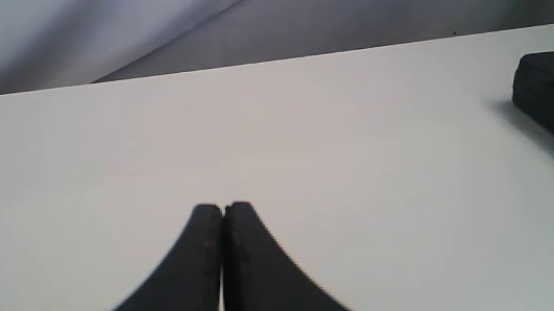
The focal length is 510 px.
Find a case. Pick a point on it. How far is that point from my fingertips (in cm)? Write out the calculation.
Where the fingertips would meet: pixel (225, 260), depth ≈ 12.0 cm
Case: pixel (538, 89), depth ≈ 50.2 cm
Forward = object depth − fingertip depth = 50.2 − 12.0 = 38.2 cm
Right of the fingertips ≈ 30.8 cm
Down from the fingertips ≈ -6.5 cm
Straight-line distance = √(forward² + right² + down²) = √(38.2² + 30.8² + (-6.5)²) = 49.5 cm
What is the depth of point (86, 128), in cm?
57.9
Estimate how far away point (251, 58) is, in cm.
103.0
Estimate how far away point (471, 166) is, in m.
0.47
